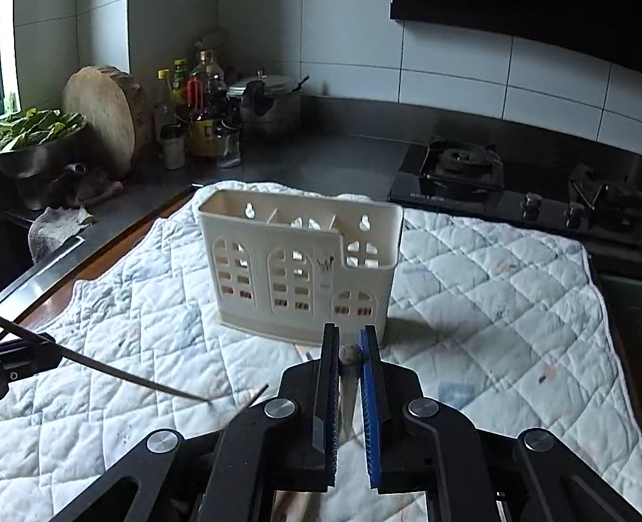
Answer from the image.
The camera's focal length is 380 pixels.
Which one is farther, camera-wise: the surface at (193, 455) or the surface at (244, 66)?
the surface at (244, 66)

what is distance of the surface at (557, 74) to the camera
84.4 centimetres

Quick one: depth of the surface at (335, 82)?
110.4 centimetres

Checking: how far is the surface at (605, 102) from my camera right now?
82.1 centimetres

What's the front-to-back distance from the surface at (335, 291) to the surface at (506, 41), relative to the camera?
49.7 centimetres

